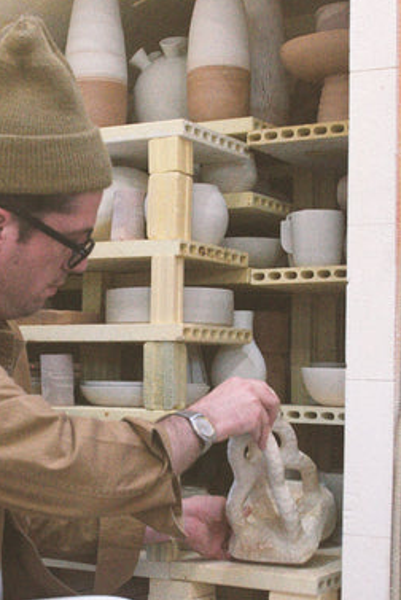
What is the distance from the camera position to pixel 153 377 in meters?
2.00

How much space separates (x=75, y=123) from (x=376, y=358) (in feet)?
2.16

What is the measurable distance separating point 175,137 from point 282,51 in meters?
0.34

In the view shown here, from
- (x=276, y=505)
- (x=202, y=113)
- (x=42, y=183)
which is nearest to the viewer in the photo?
(x=42, y=183)

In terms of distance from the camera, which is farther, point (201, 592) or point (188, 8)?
point (188, 8)

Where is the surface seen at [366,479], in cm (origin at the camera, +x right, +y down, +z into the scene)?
(29, 31, 179)

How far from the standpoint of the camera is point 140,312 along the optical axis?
6.75 ft

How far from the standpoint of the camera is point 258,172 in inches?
92.1

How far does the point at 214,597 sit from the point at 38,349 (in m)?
0.62

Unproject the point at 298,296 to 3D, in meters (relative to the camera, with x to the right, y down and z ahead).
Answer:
(0.22, -0.01, 2.30)

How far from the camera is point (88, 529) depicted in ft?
5.81

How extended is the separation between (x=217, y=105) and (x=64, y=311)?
0.55m

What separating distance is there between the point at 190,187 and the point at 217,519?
26.0 inches

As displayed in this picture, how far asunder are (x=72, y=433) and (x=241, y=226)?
3.59 feet

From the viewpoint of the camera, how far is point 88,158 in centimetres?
157

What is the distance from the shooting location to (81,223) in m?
1.59

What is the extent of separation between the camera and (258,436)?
1.68m

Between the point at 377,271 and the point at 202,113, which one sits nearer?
the point at 377,271

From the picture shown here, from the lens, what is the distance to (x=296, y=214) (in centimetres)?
214

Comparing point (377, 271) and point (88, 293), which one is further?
point (88, 293)

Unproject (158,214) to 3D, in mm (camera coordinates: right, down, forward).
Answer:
(-85, -172, 2052)

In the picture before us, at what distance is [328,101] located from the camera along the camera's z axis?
216cm

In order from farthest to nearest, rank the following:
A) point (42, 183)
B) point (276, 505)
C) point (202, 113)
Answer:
1. point (202, 113)
2. point (276, 505)
3. point (42, 183)
